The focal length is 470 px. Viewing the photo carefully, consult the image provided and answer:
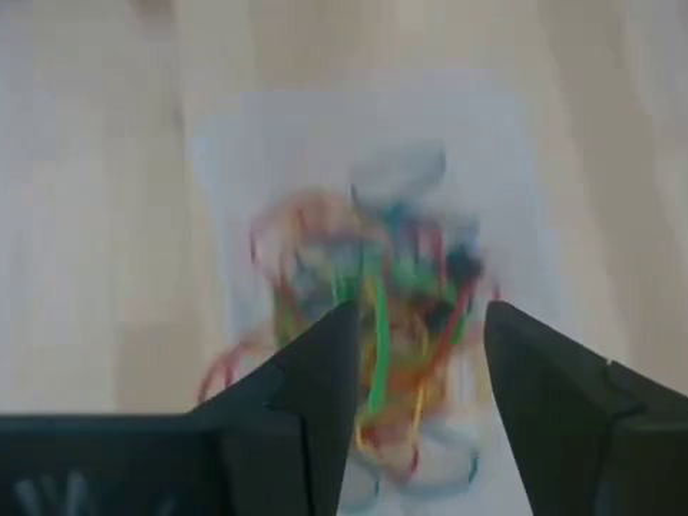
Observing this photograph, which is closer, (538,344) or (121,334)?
(538,344)

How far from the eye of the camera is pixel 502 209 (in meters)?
0.272

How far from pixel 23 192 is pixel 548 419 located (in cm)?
30.7

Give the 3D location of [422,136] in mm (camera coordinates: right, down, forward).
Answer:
(48, -74, 284)

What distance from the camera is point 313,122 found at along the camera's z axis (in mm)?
288

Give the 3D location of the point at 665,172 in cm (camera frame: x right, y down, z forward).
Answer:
(19.9, -5.3, 27.5)

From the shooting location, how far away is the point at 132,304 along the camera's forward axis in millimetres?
263

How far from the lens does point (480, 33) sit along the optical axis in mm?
301

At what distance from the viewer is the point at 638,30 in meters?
0.299

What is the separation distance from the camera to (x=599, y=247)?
10.43 inches

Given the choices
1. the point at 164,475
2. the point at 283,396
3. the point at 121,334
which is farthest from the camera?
the point at 121,334

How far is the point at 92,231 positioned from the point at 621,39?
1.161 feet

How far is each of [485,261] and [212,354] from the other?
159mm

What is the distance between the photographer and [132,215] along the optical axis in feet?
0.904

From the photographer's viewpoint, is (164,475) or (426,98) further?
(426,98)

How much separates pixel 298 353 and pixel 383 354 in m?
0.169

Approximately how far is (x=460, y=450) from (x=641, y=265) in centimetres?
15.0

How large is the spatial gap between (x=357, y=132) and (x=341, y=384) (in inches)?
8.68

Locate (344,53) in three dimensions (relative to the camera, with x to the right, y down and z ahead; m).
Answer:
(0.001, -0.131, 0.299)

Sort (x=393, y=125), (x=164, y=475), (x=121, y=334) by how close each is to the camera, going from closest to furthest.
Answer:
(x=164, y=475)
(x=121, y=334)
(x=393, y=125)

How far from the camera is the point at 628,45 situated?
29.7 centimetres

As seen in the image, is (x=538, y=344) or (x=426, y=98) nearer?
(x=538, y=344)

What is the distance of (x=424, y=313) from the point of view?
0.251 m
